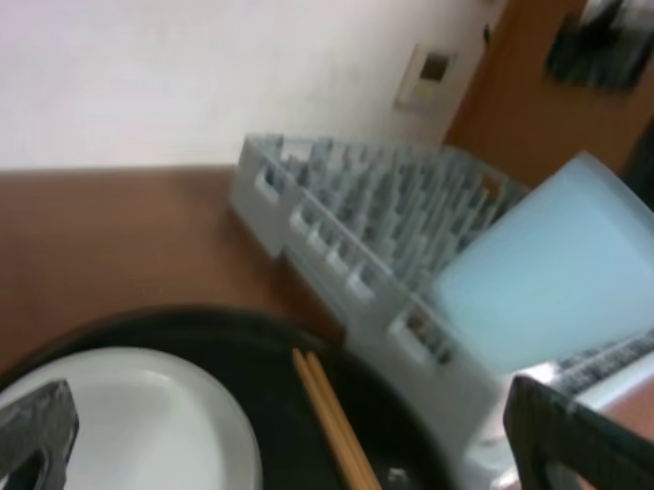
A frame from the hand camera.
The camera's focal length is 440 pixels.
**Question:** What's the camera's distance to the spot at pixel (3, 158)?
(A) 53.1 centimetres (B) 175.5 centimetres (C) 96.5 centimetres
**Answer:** (A)

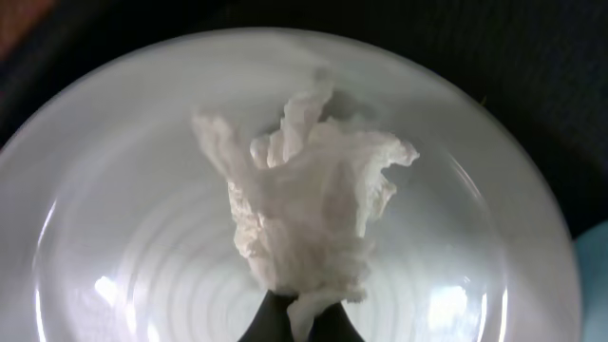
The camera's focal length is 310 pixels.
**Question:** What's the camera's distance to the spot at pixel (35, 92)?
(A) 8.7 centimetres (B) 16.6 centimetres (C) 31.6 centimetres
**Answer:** (A)

